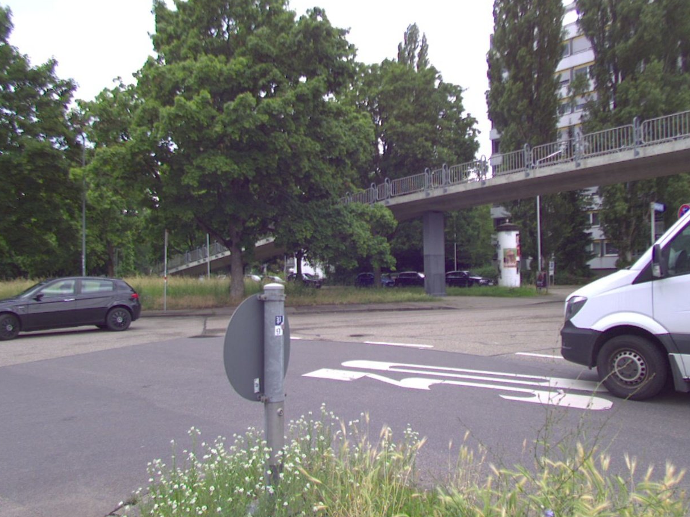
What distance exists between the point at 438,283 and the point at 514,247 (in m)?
8.46

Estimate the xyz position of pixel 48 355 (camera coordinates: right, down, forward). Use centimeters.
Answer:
(-552, 175, 1046)

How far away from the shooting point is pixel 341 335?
12980 mm

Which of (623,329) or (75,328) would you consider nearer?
(623,329)

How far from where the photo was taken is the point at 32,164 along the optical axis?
2117 centimetres

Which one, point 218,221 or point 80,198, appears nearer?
point 218,221

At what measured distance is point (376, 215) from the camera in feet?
88.0

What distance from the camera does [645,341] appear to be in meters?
6.08

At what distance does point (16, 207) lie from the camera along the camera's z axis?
22340 mm

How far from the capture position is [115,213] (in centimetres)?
4866

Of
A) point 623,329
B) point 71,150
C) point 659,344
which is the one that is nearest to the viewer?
point 659,344

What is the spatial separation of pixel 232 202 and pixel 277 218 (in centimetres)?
561

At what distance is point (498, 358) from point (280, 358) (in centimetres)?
358

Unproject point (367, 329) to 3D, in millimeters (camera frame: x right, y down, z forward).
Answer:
(578, 1742, 14291)

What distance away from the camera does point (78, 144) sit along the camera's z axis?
2097cm

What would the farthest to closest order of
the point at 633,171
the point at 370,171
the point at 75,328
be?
the point at 370,171
the point at 633,171
the point at 75,328

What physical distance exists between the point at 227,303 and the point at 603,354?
64.2ft

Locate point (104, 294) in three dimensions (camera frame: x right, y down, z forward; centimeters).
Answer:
(-615, 89, 1439)

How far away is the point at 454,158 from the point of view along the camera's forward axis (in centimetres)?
3619

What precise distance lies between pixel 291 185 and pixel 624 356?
16.4m

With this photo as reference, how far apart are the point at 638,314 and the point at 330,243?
59.6 ft

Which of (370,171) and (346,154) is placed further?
(370,171)

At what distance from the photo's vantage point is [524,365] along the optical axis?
8.30 meters
